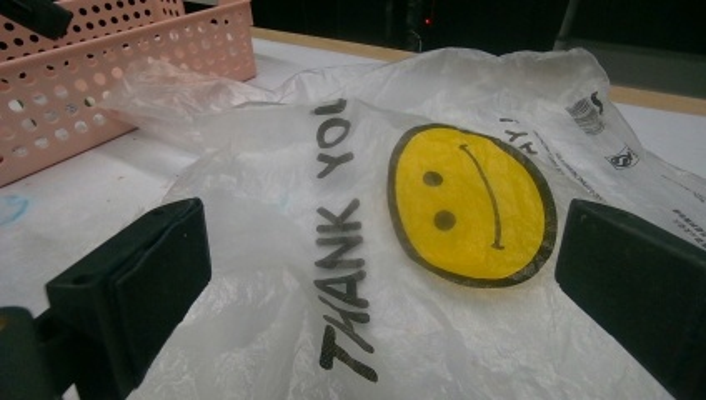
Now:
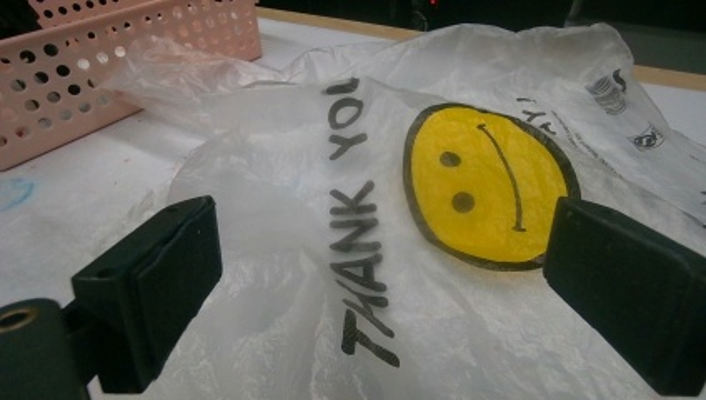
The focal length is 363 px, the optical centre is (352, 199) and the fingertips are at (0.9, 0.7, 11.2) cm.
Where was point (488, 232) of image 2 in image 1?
[468, 249]
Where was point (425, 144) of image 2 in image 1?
[409, 163]
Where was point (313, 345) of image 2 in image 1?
[292, 360]
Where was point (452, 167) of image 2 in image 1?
[434, 186]
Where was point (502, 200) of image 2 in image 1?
[481, 219]
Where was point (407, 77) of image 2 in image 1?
[394, 98]
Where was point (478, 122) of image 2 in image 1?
[460, 142]
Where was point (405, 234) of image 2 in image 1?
[388, 251]
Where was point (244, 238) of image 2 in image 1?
[230, 255]
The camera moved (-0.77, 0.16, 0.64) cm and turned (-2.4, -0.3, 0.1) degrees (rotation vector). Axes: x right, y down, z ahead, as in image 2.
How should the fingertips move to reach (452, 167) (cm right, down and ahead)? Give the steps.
In image 1: (434, 186)
Lens distortion: small
With the camera's turn undone = (434, 186) rotated by (2.4, 0.3, -0.1) degrees = (436, 171)
Shift in x = 436 - 452 = -16 px
Pixels from centre = 436 - 352 = 84 px
Depth = (focal length * move right - pixels from centre * move ahead) / shift = (363 * (-0.77) - 84 * 0.64) / (-16) = (-279.51 - 53.76) / (-16) = -333.27 / (-16) = 20.8 cm
Right of the camera = (x - centre x) * depth / focal length = (452 - 352) * 20.8 / 363 = 5.7 cm
Down from the camera = (y - centre y) * depth / focal length = (167 - 199) * 20.8 / 363 = -1.8 cm
From the fingertips = (right, down, depth) - fingertips = (5.7, -1.8, 20.8) - (0.9, 0.7, 11.2) = (4.8, -2.5, 9.6) cm
If I closed now, would that point be between the fingertips? no
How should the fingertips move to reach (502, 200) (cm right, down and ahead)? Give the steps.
In image 1: (481, 219)
Lens distortion: small
With the camera's turn undone = (481, 219) rotated by (2.4, 0.3, -0.1) degrees = (483, 204)
Shift in x = 483 - 502 = -19 px
Pixels from centre = 483 - 352 = 131 px
Depth = (focal length * move right - pixels from centre * move ahead) / shift = (363 * (-0.77) - 131 * 0.64) / (-19) = (-279.51 - 83.84) / (-19) = -363.35 / (-19) = 19.1 cm
Right of the camera = (x - centre x) * depth / focal length = (502 - 352) * 19.1 / 363 = 7.9 cm
Down from the camera = (y - centre y) * depth / focal length = (200 - 199) * 19.1 / 363 = 0.1 cm
From the fingertips = (right, down, depth) - fingertips = (7.9, 0.1, 19.1) - (0.9, 0.7, 11.2) = (7.0, -0.6, 7.9) cm
If I closed now, would that point be between the fingertips? no
